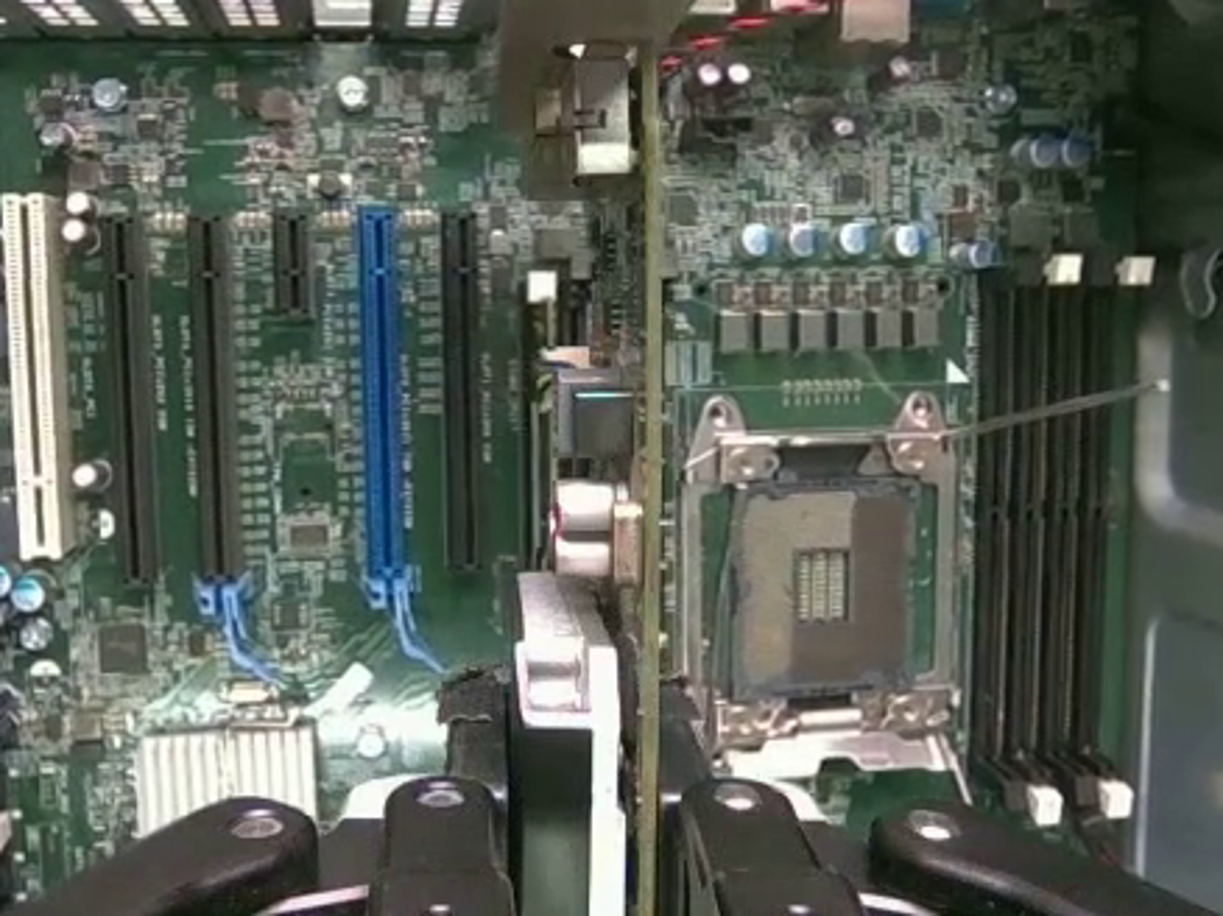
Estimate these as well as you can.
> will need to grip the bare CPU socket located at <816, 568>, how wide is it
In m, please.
The bare CPU socket located at <816, 568>: about 0.047 metres.
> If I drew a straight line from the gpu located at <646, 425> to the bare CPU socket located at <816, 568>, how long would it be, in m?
About 0.180 metres apart.
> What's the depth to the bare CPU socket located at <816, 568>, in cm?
Roughly 29.4 centimetres from the viewpoint.
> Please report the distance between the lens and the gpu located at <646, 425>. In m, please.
I'd say 0.132 metres.
